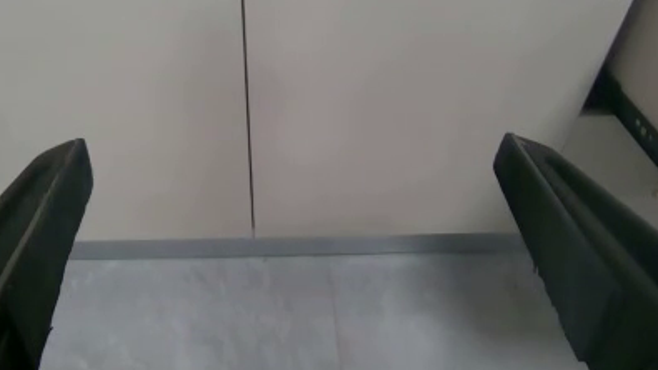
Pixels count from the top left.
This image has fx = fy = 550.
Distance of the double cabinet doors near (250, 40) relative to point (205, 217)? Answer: ~0.302 meters
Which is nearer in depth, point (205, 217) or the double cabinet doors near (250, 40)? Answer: The double cabinet doors near (250, 40), it seems.
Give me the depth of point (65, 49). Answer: Somewhere near 0.580 meters.
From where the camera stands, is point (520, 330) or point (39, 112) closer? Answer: Closer: point (39, 112)
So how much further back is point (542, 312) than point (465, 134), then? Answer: Approximately 0.212 meters.
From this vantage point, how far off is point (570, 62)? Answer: I'd say 0.678 meters.
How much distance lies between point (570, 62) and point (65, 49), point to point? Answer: Looks like 0.582 meters.
